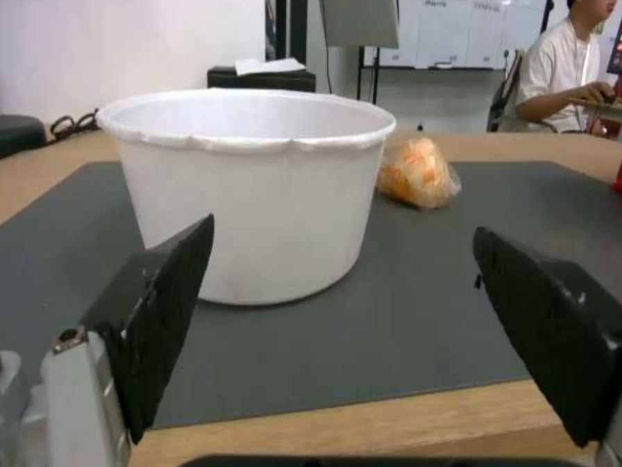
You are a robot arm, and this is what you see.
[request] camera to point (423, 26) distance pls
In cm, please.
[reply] 268.9
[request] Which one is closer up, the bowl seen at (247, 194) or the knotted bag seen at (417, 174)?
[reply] bowl
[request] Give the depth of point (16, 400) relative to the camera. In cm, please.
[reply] 7.1
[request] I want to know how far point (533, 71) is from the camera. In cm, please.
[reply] 182.0
